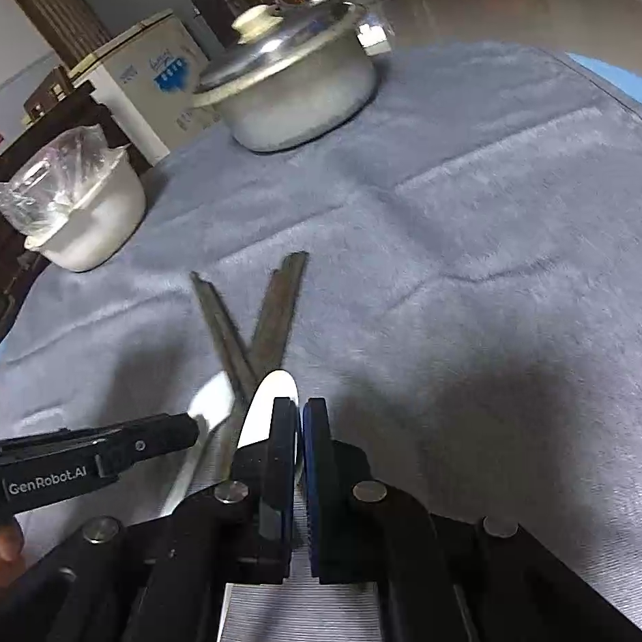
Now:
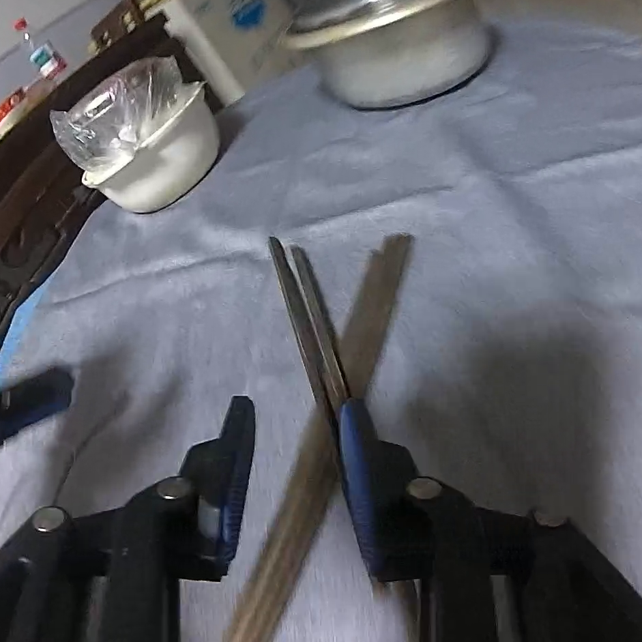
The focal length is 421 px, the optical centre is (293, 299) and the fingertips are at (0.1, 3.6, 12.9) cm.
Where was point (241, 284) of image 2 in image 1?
[170, 318]
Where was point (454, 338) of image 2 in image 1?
[344, 328]
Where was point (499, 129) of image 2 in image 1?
[382, 149]
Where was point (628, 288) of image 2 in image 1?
[498, 258]
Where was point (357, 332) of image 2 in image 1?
[262, 340]
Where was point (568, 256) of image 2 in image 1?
[442, 243]
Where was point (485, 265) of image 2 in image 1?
[368, 264]
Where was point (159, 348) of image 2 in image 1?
[103, 386]
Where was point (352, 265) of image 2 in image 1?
[258, 286]
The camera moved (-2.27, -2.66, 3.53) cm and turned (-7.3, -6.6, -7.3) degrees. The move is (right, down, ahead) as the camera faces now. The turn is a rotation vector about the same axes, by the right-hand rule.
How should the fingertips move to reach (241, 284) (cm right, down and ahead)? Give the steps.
Same point in image 1: (170, 318)
Lens distortion: small
With the camera's turn undone = (170, 318) rotated by (7.3, 6.6, 7.3) degrees = (223, 252)
Parallax in y = 252 − 284 = -32 px
Pixels from centre = 252 − 299 = -47 px
Depth = (focal length × move down − pixels from centre × move ahead) / parallax = (421 × (-2.66) − (-47) × 3.53) / (-32) = (-1119.86 − (-165.91)) / (-32) = -953.95 / (-32) = 29.8 cm
Right of the camera = (x − centre x) × depth / focal length = (241 − 293) × 29.8 / 421 = -3.7 cm
Down from the camera = (y − centre y) × depth / focal length = (284 − 299) × 29.8 / 421 = -1.1 cm
Offset = (right, down, depth) − fingertips = (-3.7, -1.1, 29.8) − (0.1, 3.6, 12.9) = (-3.8, -4.7, 16.9) cm
If I closed now, would that point be between the fingertips? no
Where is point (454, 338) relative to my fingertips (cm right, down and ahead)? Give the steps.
Same point in image 1: (344, 328)
Lens distortion: too large to triangulate
Estimated depth ≈ 19.1 cm
Right of the camera ≈ 7.7 cm
Down from the camera ≈ 1.9 cm
Offset = (right, down, depth) − fingertips = (7.7, 1.9, 19.1) − (0.1, 3.6, 12.9) = (7.6, -1.7, 6.2) cm
If I closed now, would that point be between the fingertips? no
